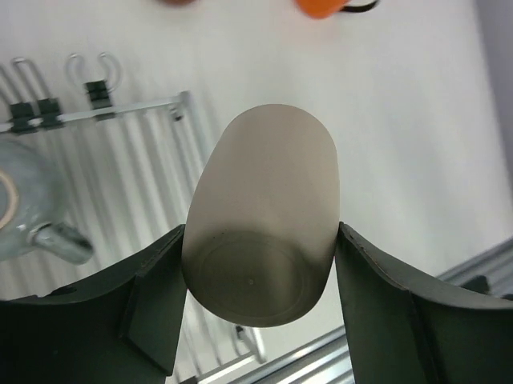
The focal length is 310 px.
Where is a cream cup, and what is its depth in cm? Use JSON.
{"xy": [264, 200], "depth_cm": 11.0}
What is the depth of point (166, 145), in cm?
38.8
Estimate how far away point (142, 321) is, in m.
0.086
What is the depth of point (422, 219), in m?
0.555
